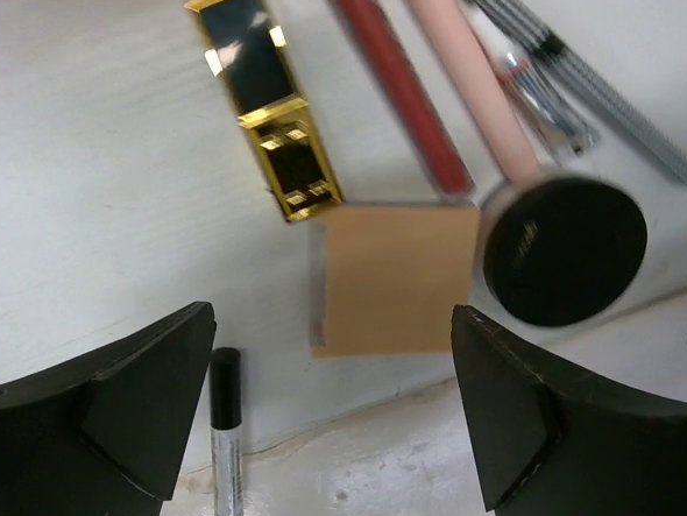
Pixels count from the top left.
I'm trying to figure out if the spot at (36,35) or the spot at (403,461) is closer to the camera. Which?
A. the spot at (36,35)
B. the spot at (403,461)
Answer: A.
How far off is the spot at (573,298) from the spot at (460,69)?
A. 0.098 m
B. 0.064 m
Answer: A.
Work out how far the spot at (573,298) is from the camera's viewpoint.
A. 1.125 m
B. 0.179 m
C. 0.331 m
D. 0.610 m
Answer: B.
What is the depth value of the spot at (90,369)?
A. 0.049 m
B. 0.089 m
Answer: B.
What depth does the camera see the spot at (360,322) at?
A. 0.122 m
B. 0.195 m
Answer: B.
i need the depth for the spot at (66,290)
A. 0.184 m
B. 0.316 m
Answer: A.
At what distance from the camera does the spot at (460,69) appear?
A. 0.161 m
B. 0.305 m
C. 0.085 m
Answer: A.
